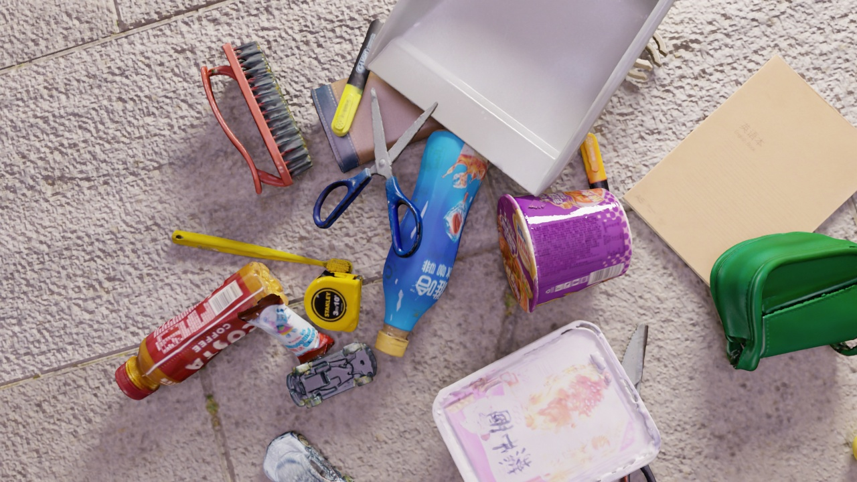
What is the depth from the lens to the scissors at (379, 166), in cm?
58.0
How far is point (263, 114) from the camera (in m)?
0.58
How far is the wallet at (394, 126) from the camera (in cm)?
62.3
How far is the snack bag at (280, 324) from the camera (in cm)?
59.0
